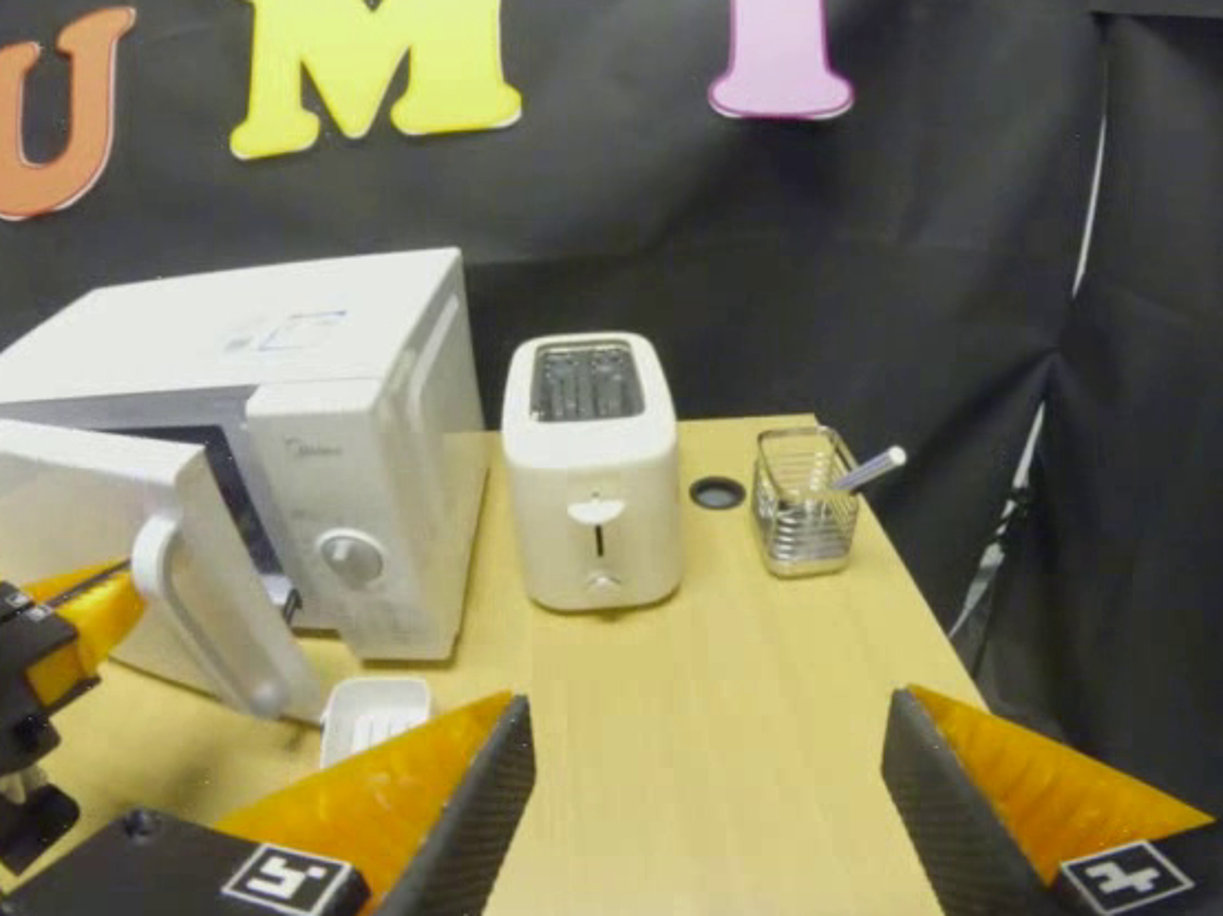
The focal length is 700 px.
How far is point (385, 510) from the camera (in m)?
0.382
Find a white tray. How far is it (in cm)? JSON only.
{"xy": [374, 711], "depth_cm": 40.6}
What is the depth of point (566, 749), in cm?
41.4
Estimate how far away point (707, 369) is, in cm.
91.0
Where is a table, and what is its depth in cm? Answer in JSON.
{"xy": [694, 813], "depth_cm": 37.0}
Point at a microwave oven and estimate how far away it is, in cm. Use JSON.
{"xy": [301, 371], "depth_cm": 37.1}
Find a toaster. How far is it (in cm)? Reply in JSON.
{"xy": [594, 473], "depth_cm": 46.7}
